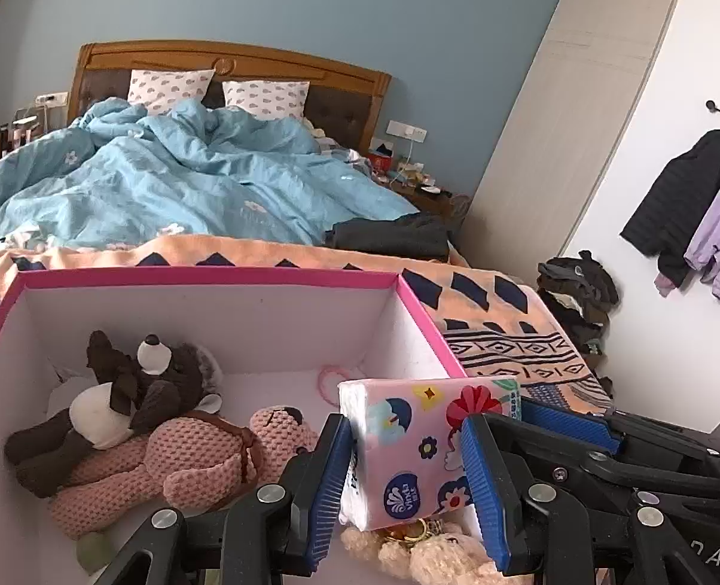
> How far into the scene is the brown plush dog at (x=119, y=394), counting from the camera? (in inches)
Approximately 7.4 in
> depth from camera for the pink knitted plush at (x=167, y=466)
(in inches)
Approximately 6.5 in
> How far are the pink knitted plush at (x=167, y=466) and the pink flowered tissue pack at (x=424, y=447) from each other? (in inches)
Approximately 5.6 in
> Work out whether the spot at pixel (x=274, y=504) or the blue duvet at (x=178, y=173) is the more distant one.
The blue duvet at (x=178, y=173)
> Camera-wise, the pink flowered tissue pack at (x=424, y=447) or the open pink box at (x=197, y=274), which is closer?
The pink flowered tissue pack
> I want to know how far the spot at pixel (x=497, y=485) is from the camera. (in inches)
Approximately 2.9 in
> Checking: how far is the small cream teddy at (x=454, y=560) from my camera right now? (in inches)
Approximately 5.6 in
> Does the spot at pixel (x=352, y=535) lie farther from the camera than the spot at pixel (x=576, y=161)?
No
